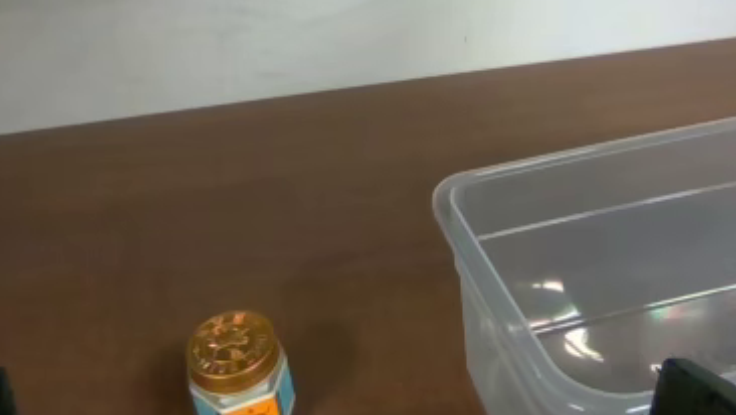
Prompt: Work out how far the spot at pixel (642, 178) is from the camera's viewpoint.
Response: approx. 30 centimeters

Prompt: Please compare the spot at pixel (698, 252) and the spot at pixel (131, 299) and say which is nearer to the camera.
Response: the spot at pixel (698, 252)

Prompt: Along the viewing direction, how far away is the spot at pixel (248, 168)?
Response: approx. 51 centimeters

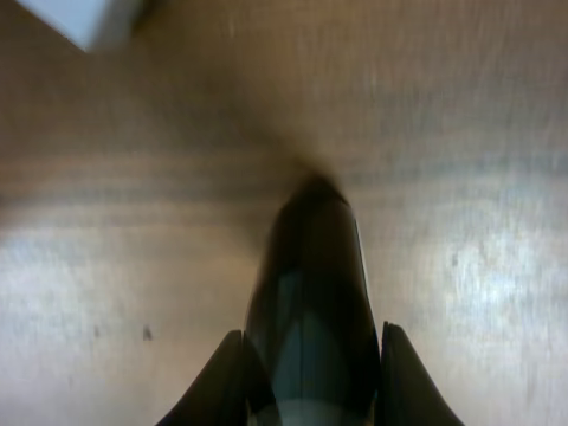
Prompt: Work out how far the spot at pixel (46, 60) is from the camera's viewpoint.
Response: approx. 13 centimeters

Prompt: Please compare the spot at pixel (99, 273) and the spot at pixel (226, 374) and say which is nearer to the camera.
Response: the spot at pixel (226, 374)

Prompt: Along the viewing direction, how far away is the spot at pixel (401, 324)?
Response: approx. 17 centimeters

